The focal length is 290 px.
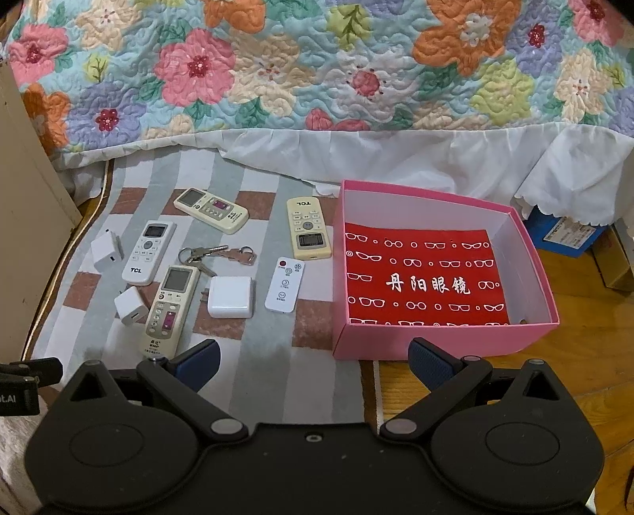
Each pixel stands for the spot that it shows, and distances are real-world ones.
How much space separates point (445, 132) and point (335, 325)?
0.349 metres

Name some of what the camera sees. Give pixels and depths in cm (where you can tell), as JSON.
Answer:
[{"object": "blue carton", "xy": [562, 233], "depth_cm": 43.9}, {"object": "small white remote", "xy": [285, 284], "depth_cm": 40.3}, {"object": "flat charger", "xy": [230, 297], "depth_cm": 36.3}, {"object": "pink box", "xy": [444, 344]}, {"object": "floral quilt", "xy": [317, 63], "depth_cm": 34.3}, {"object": "beige TCL remote", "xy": [308, 227], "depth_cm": 44.9}]

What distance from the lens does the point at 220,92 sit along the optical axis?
0.424 meters

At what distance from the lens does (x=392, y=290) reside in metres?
0.379

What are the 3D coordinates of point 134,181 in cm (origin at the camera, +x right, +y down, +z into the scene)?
(-36.9, -19.2, 50.7)

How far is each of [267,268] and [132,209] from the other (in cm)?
31.0

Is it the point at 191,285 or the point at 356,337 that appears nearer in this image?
the point at 356,337

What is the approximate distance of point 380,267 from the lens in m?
0.397

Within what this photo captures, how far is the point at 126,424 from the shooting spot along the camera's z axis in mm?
48

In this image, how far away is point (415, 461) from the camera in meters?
0.045

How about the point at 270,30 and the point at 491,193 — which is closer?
the point at 270,30

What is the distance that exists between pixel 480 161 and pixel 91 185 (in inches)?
30.69

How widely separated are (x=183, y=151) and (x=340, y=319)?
0.450m

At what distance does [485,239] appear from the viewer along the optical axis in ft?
1.372

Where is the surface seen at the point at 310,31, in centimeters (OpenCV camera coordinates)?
(-0.3, -32.6, 29.5)

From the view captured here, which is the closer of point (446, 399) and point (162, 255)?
point (446, 399)

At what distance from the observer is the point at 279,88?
0.406m

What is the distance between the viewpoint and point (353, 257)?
0.401 m
